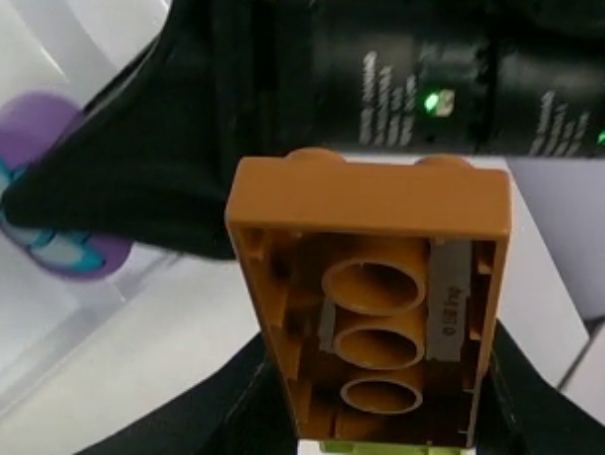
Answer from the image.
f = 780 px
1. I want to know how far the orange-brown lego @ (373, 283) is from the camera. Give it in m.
About 0.101 metres from the camera.
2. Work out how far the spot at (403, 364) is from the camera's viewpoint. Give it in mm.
111 millimetres.
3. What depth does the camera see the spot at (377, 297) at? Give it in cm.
The spot at (377, 297) sits about 10.0 centimetres away.
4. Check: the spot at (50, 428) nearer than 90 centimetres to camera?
yes
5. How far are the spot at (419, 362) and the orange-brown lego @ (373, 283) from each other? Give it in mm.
approx 23 millimetres
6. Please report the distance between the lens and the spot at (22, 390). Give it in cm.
It's roughly 37.8 centimetres from the lens.
